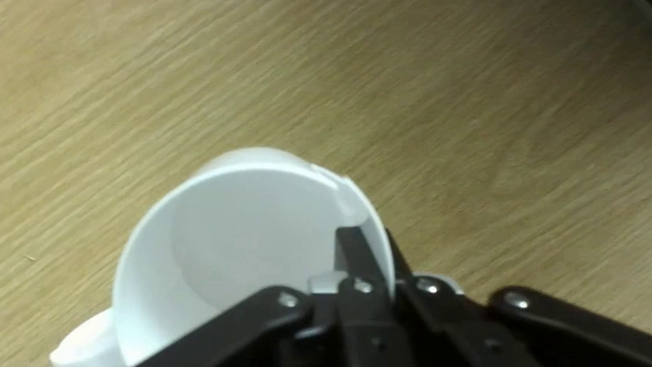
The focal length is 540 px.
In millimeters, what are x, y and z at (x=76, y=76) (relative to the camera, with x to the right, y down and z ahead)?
(-123, -53, 257)

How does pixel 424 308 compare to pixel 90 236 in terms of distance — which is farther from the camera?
pixel 90 236

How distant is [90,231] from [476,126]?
19.8cm

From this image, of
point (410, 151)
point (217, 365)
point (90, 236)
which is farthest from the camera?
point (410, 151)

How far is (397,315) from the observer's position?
0.13m

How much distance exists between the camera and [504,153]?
0.28 m

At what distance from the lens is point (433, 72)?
28.1 cm

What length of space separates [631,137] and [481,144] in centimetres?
7.7

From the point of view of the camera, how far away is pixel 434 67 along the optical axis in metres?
0.28

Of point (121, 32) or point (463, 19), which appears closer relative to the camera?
point (121, 32)

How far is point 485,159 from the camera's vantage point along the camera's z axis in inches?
11.04

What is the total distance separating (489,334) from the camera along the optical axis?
10.4 centimetres

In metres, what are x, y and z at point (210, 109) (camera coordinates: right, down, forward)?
(-0.057, -0.037, 0.264)

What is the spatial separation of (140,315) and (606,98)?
0.820 ft

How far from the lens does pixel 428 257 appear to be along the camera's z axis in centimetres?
27.2

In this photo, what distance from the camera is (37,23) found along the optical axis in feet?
0.84
